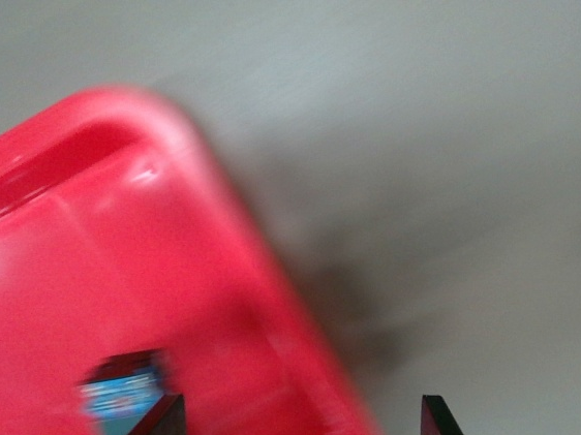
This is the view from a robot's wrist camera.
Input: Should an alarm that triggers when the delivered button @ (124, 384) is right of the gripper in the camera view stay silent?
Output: yes
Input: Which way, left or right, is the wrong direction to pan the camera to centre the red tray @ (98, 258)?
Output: right
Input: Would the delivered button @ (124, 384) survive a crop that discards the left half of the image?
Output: no
